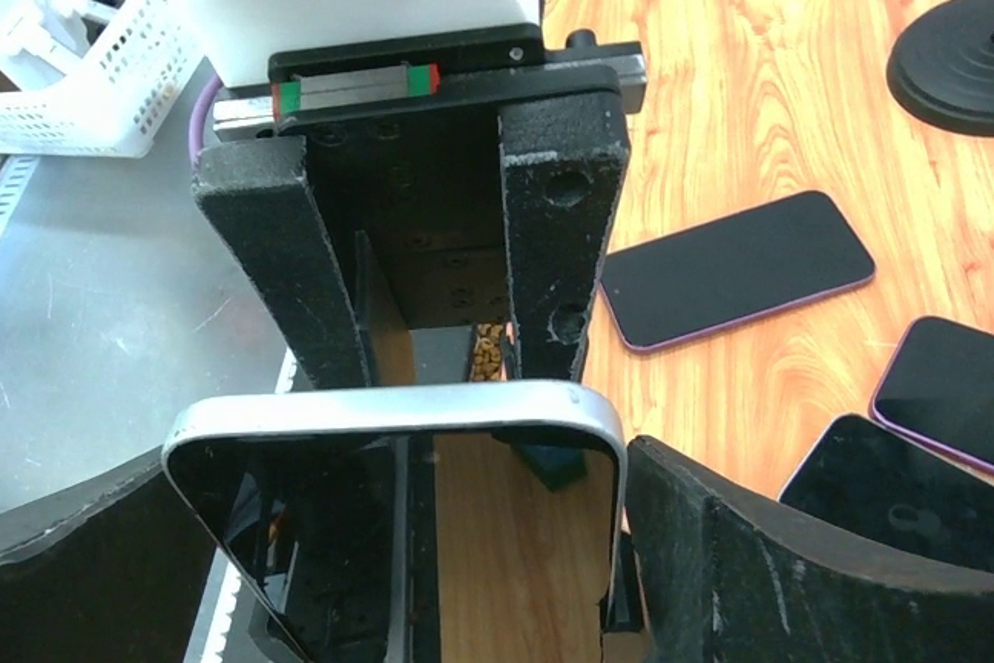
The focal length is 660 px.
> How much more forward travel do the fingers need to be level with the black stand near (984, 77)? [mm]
302
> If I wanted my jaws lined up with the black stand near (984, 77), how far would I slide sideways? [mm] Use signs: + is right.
325
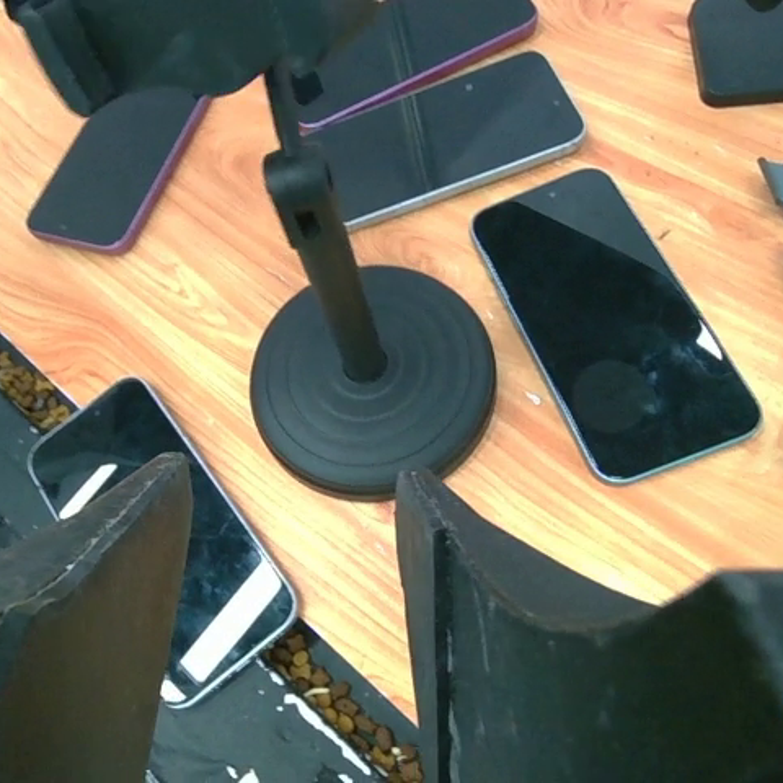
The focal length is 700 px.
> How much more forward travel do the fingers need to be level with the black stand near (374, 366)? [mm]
117
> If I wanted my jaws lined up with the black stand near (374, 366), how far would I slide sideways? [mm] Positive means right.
30
